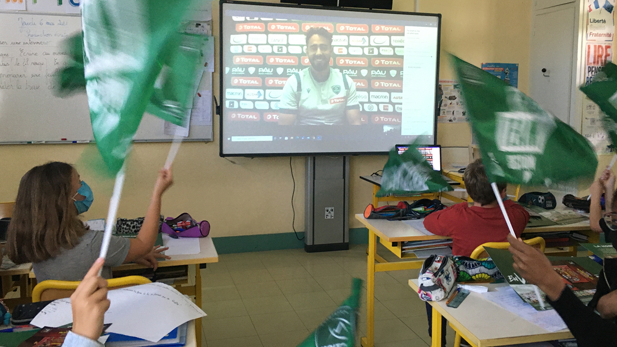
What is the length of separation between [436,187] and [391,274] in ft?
9.07

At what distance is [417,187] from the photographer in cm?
149

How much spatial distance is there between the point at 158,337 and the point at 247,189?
348 centimetres

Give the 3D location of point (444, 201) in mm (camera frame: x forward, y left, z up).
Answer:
(5067, -1359, -277)

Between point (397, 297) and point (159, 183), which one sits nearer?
point (159, 183)

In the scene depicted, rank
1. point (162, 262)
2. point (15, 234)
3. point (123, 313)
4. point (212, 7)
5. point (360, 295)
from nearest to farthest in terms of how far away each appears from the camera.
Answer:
point (360, 295)
point (123, 313)
point (15, 234)
point (162, 262)
point (212, 7)

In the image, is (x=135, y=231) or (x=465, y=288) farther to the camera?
(x=135, y=231)

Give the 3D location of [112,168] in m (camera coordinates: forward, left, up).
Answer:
(0.71, 0.27, 0.01)

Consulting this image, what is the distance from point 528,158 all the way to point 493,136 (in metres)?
0.08

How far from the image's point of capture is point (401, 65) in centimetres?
474

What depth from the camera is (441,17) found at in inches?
190

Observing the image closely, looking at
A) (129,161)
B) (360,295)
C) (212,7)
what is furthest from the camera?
(212,7)

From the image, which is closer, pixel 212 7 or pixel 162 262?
pixel 162 262

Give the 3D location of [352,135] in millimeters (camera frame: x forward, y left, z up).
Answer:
(4702, -402, 355)

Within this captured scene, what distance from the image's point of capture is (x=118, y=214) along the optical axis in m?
4.33

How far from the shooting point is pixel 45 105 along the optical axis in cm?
405

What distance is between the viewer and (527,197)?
10.7 ft

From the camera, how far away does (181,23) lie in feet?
2.03

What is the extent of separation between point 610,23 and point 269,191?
11.8 ft

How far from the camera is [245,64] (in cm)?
435

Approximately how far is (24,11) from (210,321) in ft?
8.97

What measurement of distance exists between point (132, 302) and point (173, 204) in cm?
324

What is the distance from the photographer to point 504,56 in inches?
209
